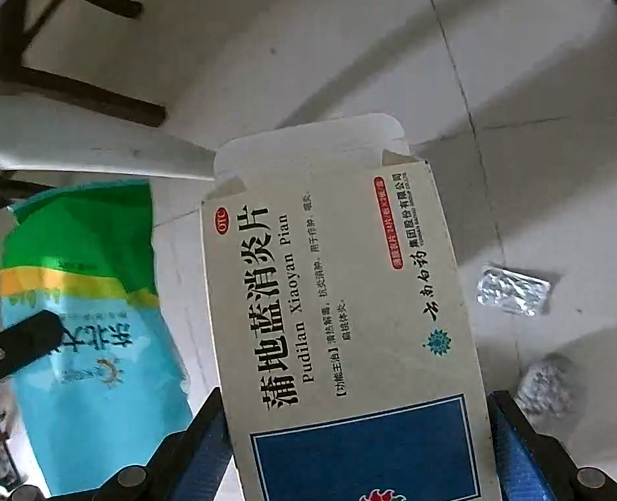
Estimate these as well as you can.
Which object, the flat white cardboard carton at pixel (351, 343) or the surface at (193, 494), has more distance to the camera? the flat white cardboard carton at pixel (351, 343)
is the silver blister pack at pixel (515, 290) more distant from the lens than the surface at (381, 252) yes
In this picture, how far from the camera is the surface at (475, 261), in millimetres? approx. 599 millimetres
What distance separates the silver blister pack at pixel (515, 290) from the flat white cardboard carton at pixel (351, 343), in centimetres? approx. 56.6 centimetres
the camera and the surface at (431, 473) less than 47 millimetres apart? no
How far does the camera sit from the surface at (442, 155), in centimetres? approx. 61.6 centimetres
